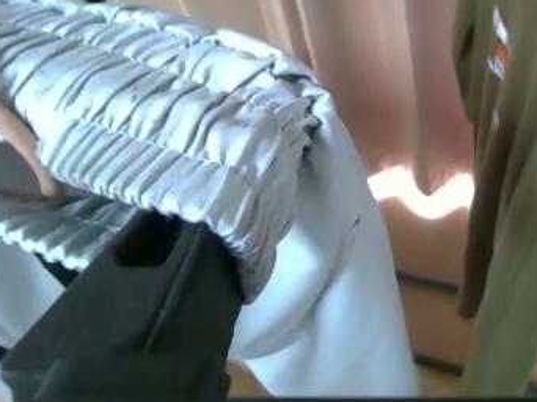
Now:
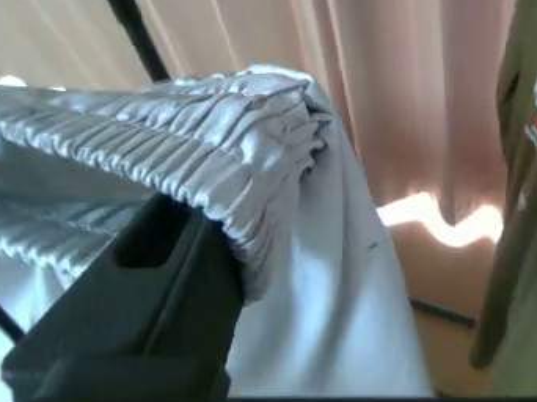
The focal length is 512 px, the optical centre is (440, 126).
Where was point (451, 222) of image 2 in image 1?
[426, 192]
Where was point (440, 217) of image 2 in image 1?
[415, 188]
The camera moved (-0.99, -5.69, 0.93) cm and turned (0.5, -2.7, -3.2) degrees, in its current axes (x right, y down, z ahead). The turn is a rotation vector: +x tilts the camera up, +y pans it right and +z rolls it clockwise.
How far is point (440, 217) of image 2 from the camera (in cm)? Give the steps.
Match in image 1: (415, 188)
Lens distortion: small
Without the rotation = (415, 188) rotated by (-0.5, 2.7, 3.2) degrees = (436, 192)
Parallax in y = 192 - 217 = -25 px
Pixels from centre = 192 - 126 = 66 px
Depth = (focal length * move down - pixels from centre * move ahead) / parallax = (512 * (-5.69) - 66 * 0.93) / (-25) = (-2913.28 - 61.38) / (-25) = -2974.66 / (-25) = 119.0 cm
